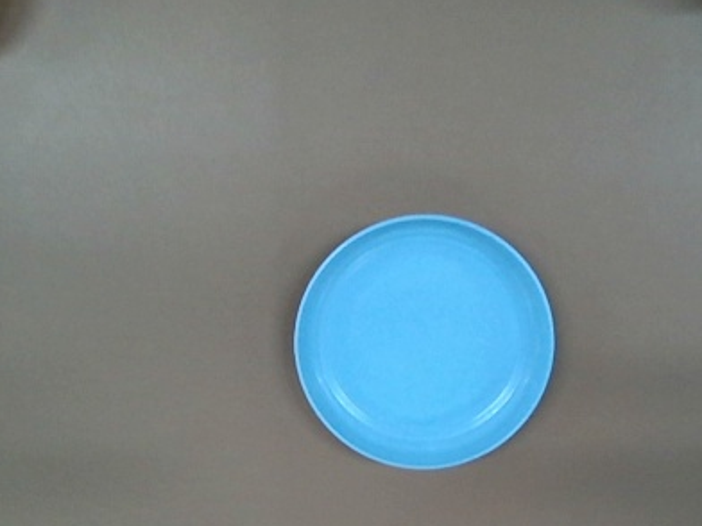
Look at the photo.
> Please work out how wide the blue plate is.
20.0 cm
> How far from the camera would you say the blue plate is?
54.6 cm
